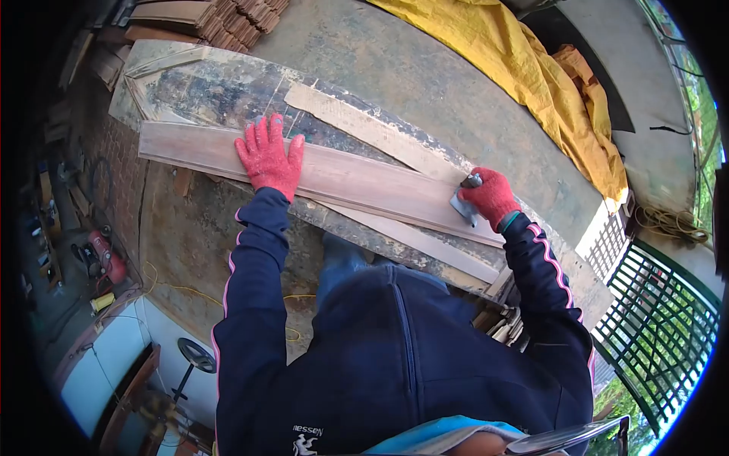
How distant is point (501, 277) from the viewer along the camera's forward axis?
21.52 inches

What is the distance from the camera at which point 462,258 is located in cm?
52.0

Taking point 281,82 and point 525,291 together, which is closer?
point 525,291

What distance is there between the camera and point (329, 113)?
398 millimetres

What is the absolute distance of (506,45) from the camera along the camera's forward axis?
33.27 inches

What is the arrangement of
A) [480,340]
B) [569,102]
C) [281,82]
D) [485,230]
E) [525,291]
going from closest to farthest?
[480,340] < [525,291] < [281,82] < [485,230] < [569,102]

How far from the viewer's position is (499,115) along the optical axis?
109.3cm

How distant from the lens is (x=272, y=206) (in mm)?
358

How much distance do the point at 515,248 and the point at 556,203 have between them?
4.933 feet

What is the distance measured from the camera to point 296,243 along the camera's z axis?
1239 mm

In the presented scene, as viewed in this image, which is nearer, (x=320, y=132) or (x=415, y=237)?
(x=320, y=132)

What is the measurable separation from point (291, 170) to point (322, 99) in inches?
5.89

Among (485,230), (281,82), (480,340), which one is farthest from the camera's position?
(485,230)

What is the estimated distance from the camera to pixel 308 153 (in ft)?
1.31

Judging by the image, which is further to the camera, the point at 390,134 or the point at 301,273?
the point at 301,273

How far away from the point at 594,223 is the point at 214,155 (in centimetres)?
258.7

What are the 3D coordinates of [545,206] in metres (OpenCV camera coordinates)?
(1.182, -0.113, 1.320)

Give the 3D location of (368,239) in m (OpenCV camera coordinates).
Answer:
(-0.015, 0.035, 0.485)

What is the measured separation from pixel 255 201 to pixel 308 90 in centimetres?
23.0

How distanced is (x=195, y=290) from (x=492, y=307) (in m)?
1.84

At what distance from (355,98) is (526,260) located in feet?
1.36

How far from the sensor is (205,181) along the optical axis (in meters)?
1.08

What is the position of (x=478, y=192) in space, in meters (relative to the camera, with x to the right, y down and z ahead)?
(0.182, -0.053, 0.384)
